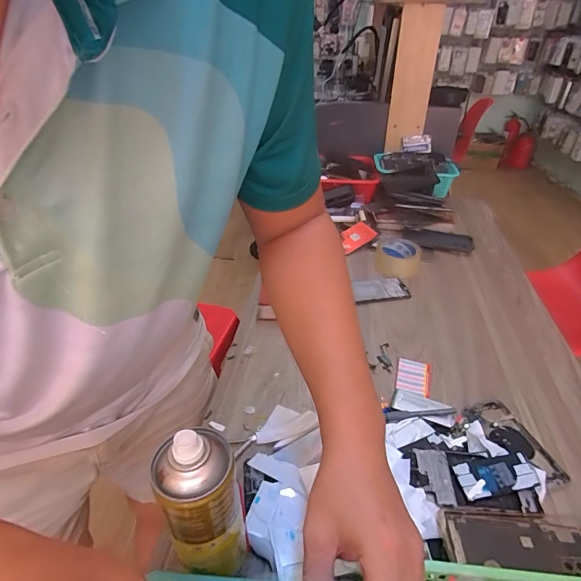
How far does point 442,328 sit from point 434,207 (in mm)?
409

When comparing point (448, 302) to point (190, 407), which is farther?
point (448, 302)

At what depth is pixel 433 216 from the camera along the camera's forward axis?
1.046m

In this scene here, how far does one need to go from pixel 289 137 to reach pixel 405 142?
0.998 metres

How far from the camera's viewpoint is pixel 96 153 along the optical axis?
226 mm

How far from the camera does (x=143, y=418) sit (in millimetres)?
503

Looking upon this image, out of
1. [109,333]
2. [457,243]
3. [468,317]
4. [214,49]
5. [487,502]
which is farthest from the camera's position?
[457,243]

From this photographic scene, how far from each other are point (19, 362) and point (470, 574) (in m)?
0.419

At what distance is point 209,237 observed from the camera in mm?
331

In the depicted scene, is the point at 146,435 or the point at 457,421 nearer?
the point at 146,435

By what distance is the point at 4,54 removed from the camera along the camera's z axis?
0.582ft

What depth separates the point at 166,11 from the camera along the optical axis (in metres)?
0.213

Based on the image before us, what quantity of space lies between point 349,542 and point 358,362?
0.146 m

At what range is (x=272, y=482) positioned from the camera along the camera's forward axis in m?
0.484

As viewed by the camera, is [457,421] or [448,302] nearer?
[457,421]

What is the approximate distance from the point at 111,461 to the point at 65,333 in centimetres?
28.4

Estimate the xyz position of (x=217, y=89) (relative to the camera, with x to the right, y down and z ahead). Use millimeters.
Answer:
(-45, -122, 252)

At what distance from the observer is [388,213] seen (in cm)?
106.7

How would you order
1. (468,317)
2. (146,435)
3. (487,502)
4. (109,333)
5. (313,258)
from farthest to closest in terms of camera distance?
1. (468,317)
2. (146,435)
3. (487,502)
4. (313,258)
5. (109,333)

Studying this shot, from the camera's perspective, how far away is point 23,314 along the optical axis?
262 millimetres

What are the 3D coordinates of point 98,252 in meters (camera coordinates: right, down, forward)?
(-0.122, -0.024, 0.261)

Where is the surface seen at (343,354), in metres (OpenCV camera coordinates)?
(0.049, 0.058, 0.367)

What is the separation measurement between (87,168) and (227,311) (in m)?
0.507
